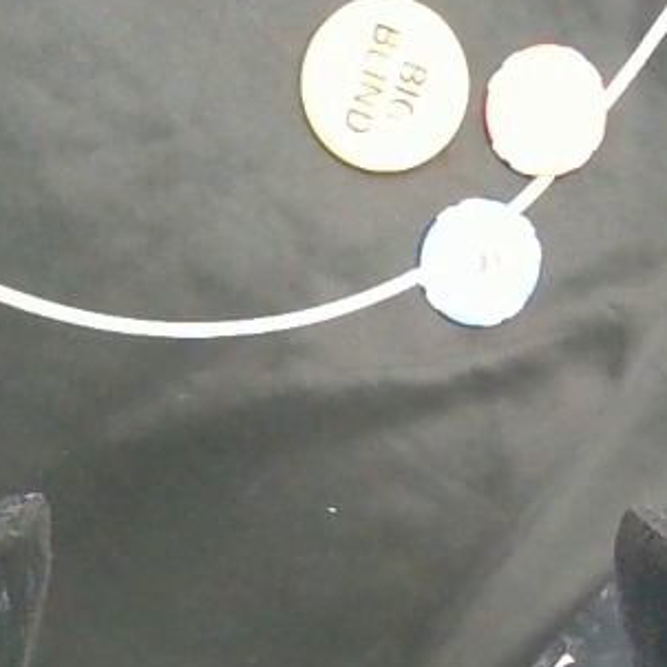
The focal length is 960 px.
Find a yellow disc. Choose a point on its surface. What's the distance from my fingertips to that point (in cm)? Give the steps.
Where the fingertips would meet: pixel (327, 520), depth ≈ 14.9 cm
Yellow disc: pixel (383, 65), depth ≈ 28.5 cm
Ahead = object depth − fingertip depth = 28.5 − 14.9 = 13.6 cm
Right of the fingertips ≈ 1.4 cm
Down from the fingertips ≈ -12.0 cm
Straight-line distance = √(ahead² + right² + down²) = √(13.6² + 1.4² + (-12.0)²) = 18.2 cm
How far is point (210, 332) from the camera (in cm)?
29.2
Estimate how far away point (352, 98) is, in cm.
28.5
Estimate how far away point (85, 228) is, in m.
0.280
